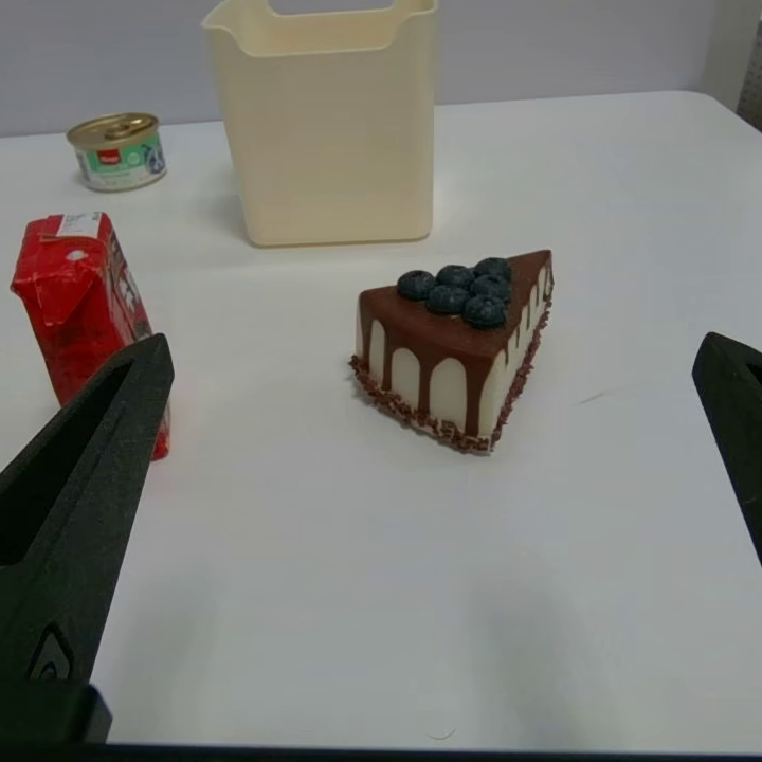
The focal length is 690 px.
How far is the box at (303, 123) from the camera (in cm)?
37.3
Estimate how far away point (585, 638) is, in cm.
20.7
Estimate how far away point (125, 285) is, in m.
0.264
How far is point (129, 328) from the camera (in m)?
0.259
